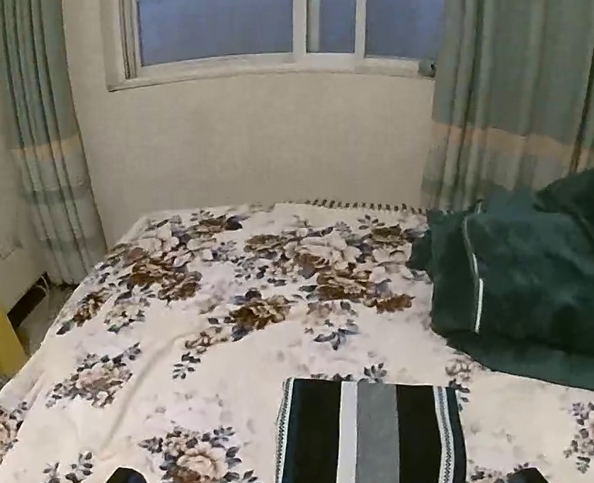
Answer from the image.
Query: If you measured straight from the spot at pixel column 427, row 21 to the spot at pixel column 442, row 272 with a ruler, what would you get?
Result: About 1058 millimeters
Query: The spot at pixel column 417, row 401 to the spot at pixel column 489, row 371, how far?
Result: About 272 millimeters
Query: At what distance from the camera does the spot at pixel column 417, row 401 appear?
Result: About 666 millimeters
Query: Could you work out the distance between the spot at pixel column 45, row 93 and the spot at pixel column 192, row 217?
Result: About 905 millimeters
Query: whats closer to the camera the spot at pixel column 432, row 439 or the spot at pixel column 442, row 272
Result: The spot at pixel column 432, row 439
